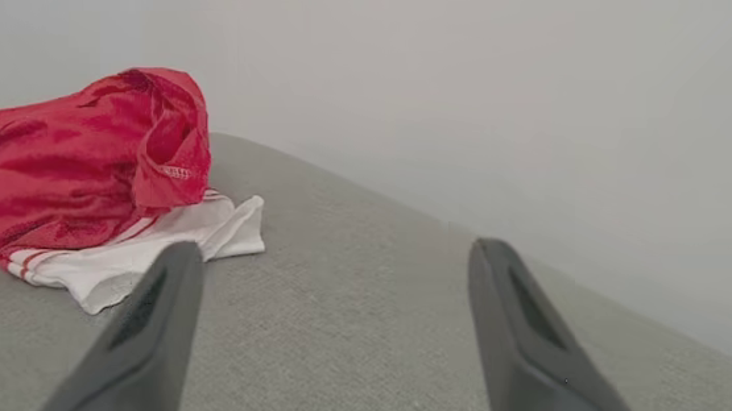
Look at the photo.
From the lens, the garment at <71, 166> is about 41 cm away.
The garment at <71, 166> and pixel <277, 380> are 20 cm apart.
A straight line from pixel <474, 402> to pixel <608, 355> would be 10 cm long.
